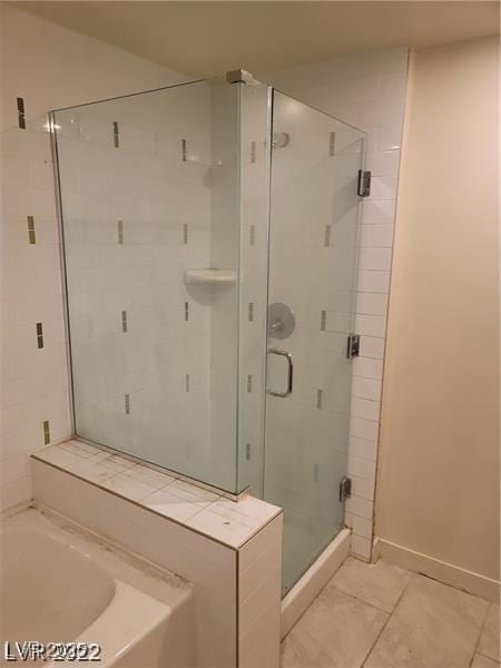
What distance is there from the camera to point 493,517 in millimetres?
2064

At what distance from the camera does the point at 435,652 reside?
1.84m

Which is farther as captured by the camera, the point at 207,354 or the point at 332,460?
the point at 207,354

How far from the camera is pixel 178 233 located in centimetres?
242

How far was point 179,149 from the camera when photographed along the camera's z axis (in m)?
2.33

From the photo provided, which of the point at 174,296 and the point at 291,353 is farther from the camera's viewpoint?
the point at 174,296

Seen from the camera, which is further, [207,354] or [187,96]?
[207,354]

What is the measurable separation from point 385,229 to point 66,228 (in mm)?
1367

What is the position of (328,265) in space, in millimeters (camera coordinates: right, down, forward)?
(349, -304, 2080)

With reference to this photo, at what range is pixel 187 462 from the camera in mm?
1895

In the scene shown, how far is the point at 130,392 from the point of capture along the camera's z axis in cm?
223

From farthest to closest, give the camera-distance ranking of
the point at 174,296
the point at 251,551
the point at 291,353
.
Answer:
1. the point at 174,296
2. the point at 291,353
3. the point at 251,551

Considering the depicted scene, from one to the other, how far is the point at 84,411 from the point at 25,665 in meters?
0.93

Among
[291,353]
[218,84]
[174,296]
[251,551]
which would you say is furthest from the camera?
[174,296]

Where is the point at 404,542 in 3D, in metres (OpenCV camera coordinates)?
(0.76, 1.03, 2.32)

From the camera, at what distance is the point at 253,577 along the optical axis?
1.46 meters

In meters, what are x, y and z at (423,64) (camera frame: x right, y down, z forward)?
(0.72, -1.12, 1.95)

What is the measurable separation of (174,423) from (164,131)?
140cm

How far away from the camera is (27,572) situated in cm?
172

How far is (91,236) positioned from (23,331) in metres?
0.49

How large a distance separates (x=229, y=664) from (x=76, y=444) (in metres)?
1.05

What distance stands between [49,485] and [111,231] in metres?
1.10

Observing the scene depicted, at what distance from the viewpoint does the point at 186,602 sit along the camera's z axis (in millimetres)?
1479
